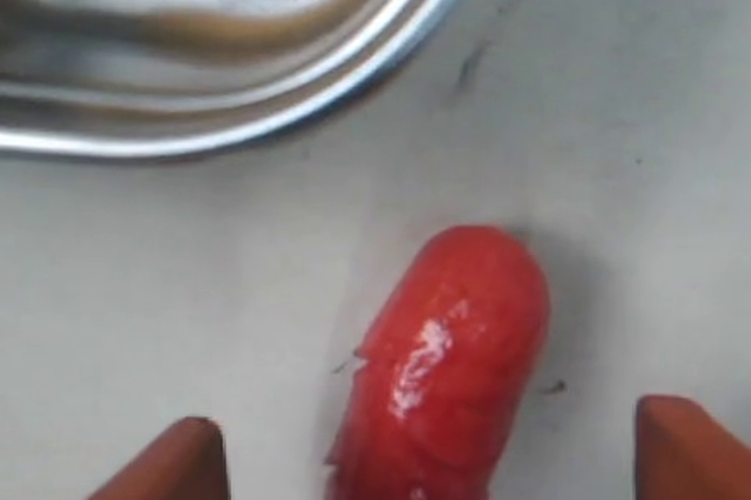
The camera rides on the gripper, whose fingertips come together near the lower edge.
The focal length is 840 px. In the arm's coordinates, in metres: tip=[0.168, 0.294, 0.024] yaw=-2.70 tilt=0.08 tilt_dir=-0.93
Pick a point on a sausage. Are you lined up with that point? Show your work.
Sausage: pixel (432, 449)
Going straight down, the gripper lands at: (437, 455)
Gap right in the image ~ -0.001 m
Gap up in the image ~ 0.000 m
Image right, in the arm's axes = (cos(yaw), sin(yaw)) = (cos(-2.70), sin(-2.70)) = (-0.904, -0.427)
Image up, in the arm's axes = (-sin(yaw), cos(yaw)) = (0.427, -0.904)
Move = gap right * image right + gap up * image up = -0.001 * (-0.904, -0.427) + 0.000 * (0.427, -0.904) = (0.001, 0.000) m
New position = tip + move = (0.168, 0.294) + (0.001, 0.000) = (0.169, 0.294) m
Length of the move = sqrt(0.001**2 + 0.000**2) = 0.001 m
Lined up (within 0.02 m)? 0.001 < 0.02, so yes
